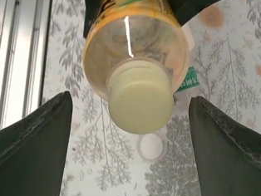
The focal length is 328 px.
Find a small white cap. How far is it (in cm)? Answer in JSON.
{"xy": [150, 146], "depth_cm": 45.2}
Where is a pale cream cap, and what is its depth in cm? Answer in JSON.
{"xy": [136, 101], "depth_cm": 14.5}
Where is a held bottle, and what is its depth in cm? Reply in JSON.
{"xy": [153, 49], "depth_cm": 17.4}
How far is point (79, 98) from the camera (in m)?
0.451
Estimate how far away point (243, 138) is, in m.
0.094
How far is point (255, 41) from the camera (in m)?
0.544
